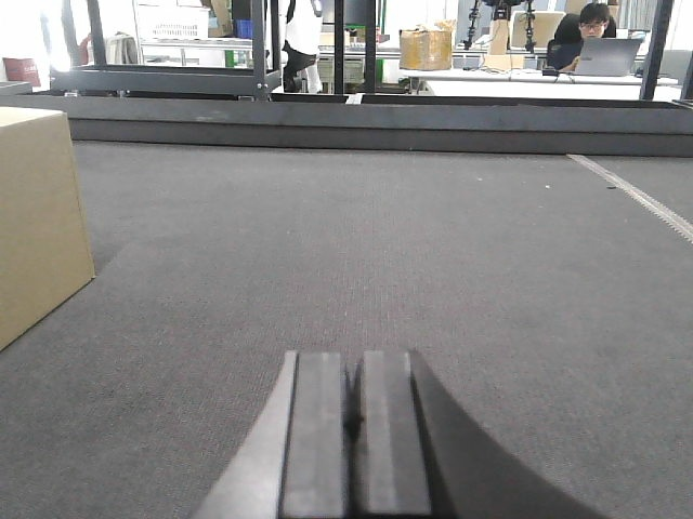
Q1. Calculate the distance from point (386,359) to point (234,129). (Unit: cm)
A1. ~93.6 centimeters

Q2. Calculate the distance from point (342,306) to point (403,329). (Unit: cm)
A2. ~5.9 centimeters

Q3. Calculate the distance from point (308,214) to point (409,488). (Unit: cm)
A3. ~60.2 centimeters

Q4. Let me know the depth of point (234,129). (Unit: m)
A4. ~0.989 meters

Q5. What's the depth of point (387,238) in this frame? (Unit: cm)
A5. ~60.0 centimeters

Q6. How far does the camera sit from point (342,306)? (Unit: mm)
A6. ~457 millimeters

